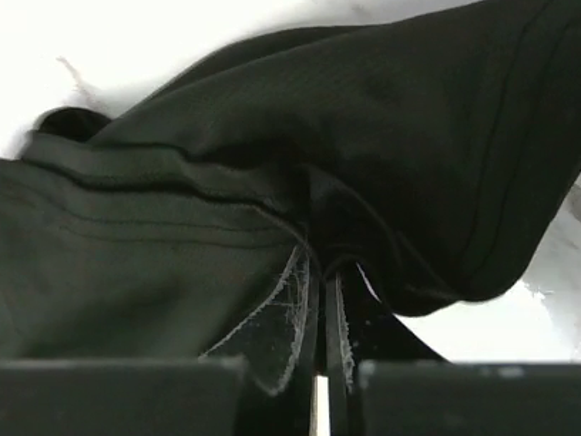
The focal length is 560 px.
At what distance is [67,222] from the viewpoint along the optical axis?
0.209 m

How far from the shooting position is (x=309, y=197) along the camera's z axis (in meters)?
0.146

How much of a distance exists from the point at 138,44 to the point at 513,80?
125mm

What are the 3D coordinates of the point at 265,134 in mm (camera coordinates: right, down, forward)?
(-6, -22, 147)

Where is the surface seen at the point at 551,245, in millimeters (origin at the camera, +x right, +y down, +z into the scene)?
(62, 7, 128)

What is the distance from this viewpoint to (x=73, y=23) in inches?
7.88

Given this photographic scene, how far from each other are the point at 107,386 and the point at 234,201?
5.07 inches

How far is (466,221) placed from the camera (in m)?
0.127

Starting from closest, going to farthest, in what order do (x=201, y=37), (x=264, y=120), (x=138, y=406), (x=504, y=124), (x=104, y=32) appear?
(x=138, y=406) → (x=504, y=124) → (x=264, y=120) → (x=201, y=37) → (x=104, y=32)

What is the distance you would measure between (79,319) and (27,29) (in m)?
0.113

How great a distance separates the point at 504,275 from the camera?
0.129 metres

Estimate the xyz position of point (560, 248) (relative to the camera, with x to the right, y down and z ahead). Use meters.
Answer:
(0.064, 0.007, 0.128)

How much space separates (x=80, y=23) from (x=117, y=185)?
0.201 feet

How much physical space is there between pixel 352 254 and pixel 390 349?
0.055m

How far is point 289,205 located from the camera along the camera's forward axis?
15.1 cm

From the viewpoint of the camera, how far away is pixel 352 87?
128 millimetres

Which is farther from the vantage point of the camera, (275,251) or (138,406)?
(275,251)

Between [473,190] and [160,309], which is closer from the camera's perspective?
[473,190]

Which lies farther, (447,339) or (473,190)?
(447,339)

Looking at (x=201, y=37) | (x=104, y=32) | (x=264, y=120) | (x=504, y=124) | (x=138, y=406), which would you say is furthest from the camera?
(x=104, y=32)

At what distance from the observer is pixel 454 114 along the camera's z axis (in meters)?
0.120

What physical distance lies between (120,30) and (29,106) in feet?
0.244

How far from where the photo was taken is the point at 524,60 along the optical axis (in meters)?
0.109
